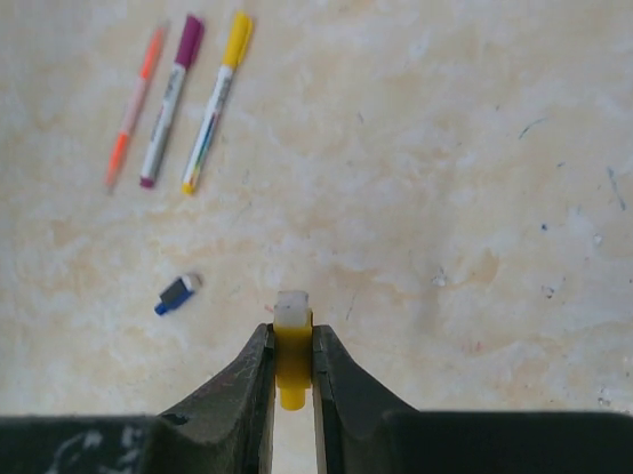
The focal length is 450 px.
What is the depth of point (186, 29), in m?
0.35
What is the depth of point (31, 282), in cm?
40.3
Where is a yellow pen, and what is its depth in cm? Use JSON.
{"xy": [242, 27], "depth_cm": 32.9}
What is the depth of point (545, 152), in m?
0.25
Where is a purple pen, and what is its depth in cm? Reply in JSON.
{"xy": [191, 37], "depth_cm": 34.8}
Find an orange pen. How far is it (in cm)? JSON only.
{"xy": [133, 109], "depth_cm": 37.3}
